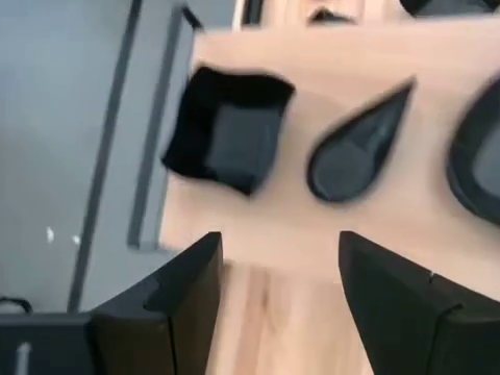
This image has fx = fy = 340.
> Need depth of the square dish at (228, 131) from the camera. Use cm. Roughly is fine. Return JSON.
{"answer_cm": 26}
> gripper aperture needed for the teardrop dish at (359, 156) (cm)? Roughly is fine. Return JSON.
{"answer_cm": 4}
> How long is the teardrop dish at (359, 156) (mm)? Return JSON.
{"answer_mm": 96}
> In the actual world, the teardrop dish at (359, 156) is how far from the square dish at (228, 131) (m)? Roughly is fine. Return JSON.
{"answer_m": 0.10}
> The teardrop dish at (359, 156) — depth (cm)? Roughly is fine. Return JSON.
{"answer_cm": 23}
